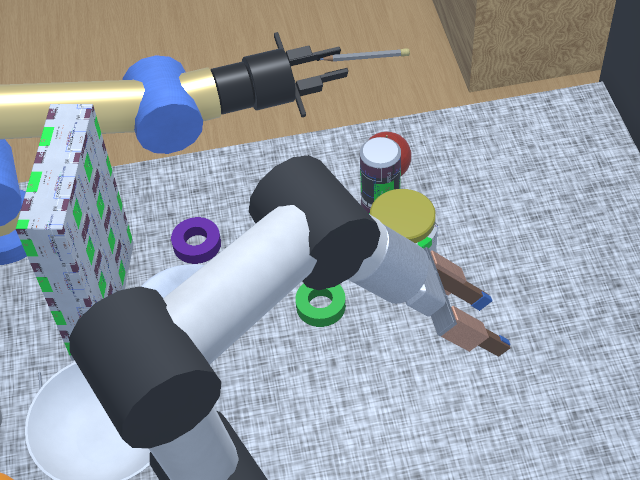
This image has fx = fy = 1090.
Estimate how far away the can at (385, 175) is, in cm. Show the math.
Real span ≈ 5.2 cm
Endpoints: (360, 175), (400, 175)
Apparent span = 400 - 360 = 40 px
Depth = focal length × real span / apparent span = 1090 × 5.2 / 40 = 141.7 cm
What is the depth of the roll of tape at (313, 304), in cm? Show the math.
Real span ≈ 6.3 cm
Endpoints: (296, 304), (345, 305)
Apparent span = √((345 - 296)² + (305 - 304)²) = 49 px
Depth = focal length × real span / apparent span = 1090 × 6.3 / 49 = 140.1 cm
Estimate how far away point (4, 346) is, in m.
1.398
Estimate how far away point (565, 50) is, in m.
2.652
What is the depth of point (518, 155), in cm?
155.9
